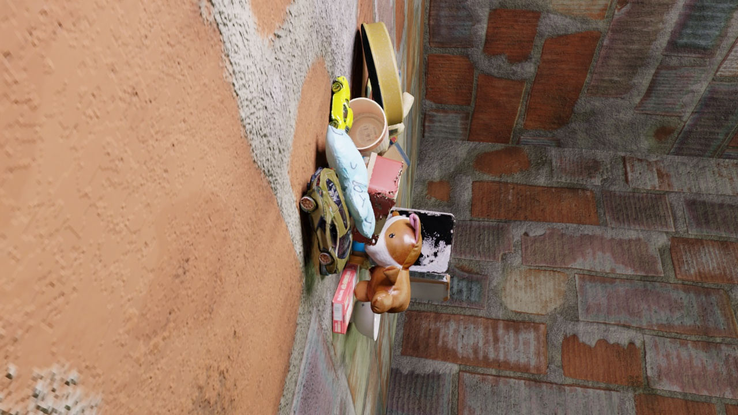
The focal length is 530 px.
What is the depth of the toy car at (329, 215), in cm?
72.7
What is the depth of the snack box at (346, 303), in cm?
105.0
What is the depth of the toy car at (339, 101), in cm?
83.0
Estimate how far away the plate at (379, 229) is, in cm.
133.5
